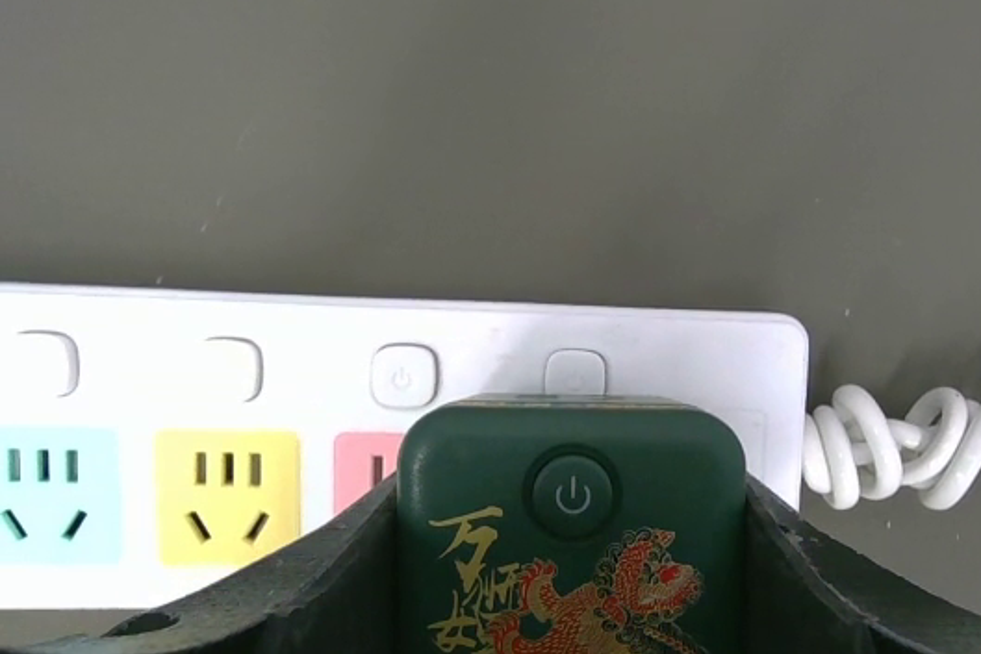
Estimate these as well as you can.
**How far must the jaws travel forward to reach the level of the white power strip at pixel (x=154, y=406)?
1) 0.048 metres
2) 0.024 metres**
2

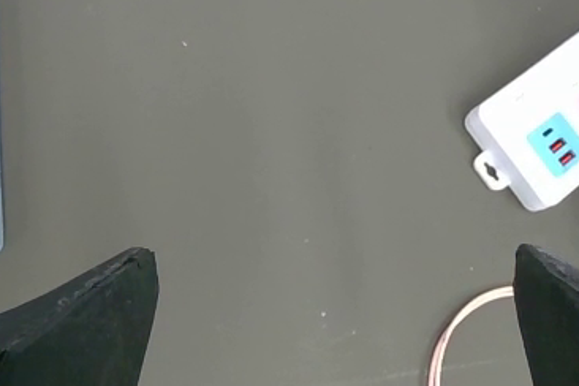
**How far must the jaws travel forward to reach the level of the white power strip at pixel (x=571, y=111)?
1) 0.145 metres
2) 0.098 metres
3) 0.067 metres
4) 0.213 metres**
4

